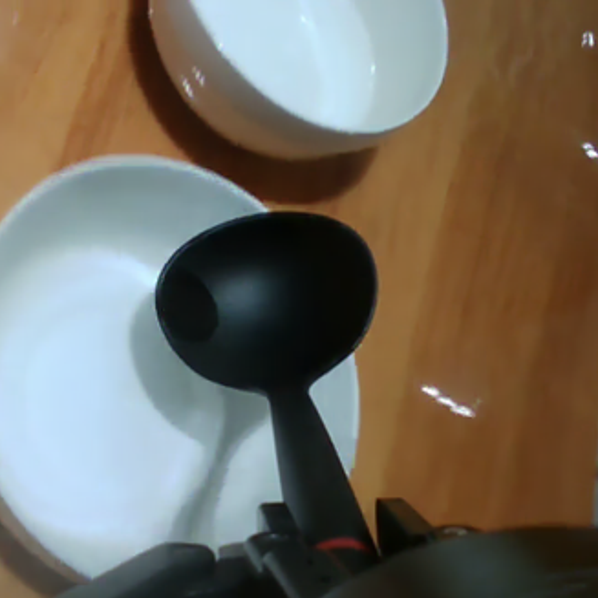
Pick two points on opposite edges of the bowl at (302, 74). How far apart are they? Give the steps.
Physical span ≈ 15.7 cm
Opposite edges: (172, 79), (441, 79)
Apparent span = 441 − 172 = 269 px
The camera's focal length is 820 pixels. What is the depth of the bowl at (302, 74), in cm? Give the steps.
Depth = focal length × physical span ÷ apparent span = 820 × 15.7 ÷ 269 = 47.9 cm
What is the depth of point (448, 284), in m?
0.55
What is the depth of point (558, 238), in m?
0.62
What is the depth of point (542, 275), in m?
0.60
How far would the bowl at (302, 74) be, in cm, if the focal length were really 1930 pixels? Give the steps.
Depth = focal length × physical span ÷ apparent span = 1930 × 15.7 ÷ 269 = 112.6 cm
